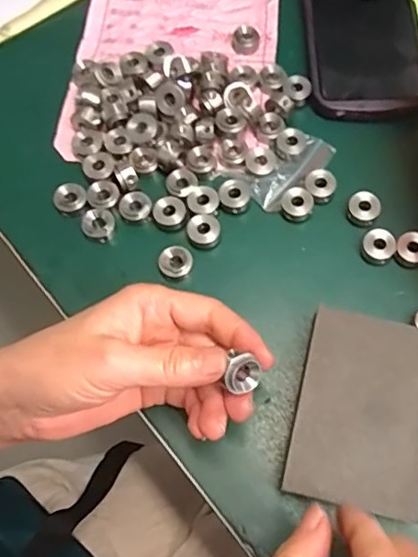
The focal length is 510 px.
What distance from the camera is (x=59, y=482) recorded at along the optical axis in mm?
464

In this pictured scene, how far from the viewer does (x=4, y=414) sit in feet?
0.81

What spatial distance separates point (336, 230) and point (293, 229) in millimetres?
27

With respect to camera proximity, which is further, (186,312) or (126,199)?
(126,199)

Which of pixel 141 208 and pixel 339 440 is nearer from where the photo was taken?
pixel 339 440

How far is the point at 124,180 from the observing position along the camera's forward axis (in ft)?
1.08

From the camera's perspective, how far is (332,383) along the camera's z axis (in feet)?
0.85

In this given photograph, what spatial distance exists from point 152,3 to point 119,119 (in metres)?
0.12

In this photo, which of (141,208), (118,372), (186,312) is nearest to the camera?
(118,372)

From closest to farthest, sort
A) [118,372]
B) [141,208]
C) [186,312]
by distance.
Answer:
1. [118,372]
2. [186,312]
3. [141,208]

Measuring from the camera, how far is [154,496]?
483 mm

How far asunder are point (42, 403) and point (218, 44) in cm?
28.3

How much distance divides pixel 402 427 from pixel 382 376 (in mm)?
27

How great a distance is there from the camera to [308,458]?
0.25 metres

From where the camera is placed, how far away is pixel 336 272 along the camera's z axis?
1.015 ft

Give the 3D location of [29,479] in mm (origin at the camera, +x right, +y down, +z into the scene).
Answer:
(-151, 173, 460)

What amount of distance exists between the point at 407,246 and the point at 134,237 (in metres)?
0.17

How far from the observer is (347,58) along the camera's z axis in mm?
531

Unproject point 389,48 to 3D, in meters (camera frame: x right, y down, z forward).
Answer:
(0.188, -0.238, 0.518)

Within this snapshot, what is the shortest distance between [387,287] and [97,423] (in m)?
0.18

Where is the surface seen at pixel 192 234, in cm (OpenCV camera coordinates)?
(-0.9, -2.6, 31.5)

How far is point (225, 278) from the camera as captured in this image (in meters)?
0.32
